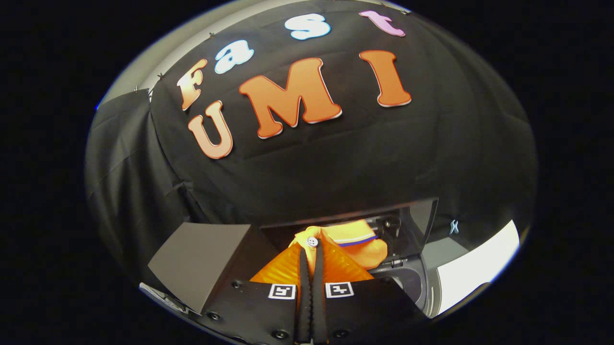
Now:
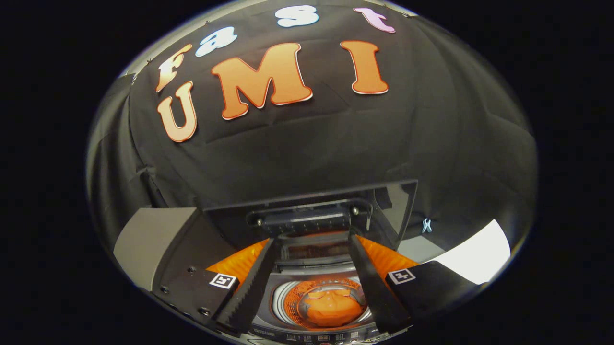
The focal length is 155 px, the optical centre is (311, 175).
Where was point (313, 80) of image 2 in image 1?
[340, 95]
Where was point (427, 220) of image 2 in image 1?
[454, 222]
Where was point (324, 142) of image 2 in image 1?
[357, 155]
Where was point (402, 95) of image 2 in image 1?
[425, 103]
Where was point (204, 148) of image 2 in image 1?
[242, 164]
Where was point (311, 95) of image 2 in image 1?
[340, 111]
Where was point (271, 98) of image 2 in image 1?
[303, 117]
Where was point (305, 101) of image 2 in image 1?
[335, 118]
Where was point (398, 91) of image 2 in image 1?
[421, 100]
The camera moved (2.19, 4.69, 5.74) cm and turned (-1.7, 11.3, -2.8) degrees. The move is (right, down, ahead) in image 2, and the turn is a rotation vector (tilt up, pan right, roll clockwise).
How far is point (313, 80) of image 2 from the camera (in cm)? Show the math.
Same point in image 1: (340, 95)
Lens distortion: too large to triangulate
Estimated depth ≈ 51.0 cm
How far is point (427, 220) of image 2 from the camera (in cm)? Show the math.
Same point in image 1: (454, 222)
Lens distortion: too large to triangulate
Estimated depth ≈ 104.7 cm
